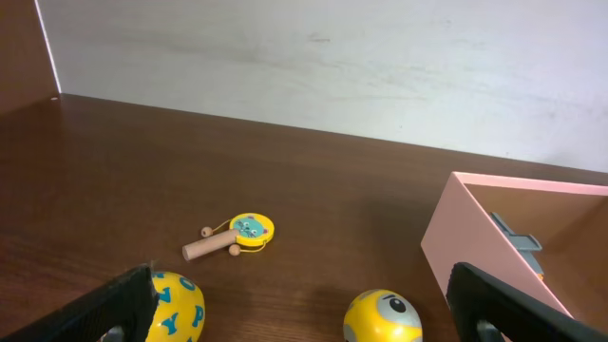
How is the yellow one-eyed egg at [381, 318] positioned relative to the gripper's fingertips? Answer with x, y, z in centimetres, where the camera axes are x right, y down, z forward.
5.4, 6.9, 12.0
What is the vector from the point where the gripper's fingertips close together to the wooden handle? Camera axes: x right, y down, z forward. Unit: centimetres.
-9.7, 4.0, 21.2
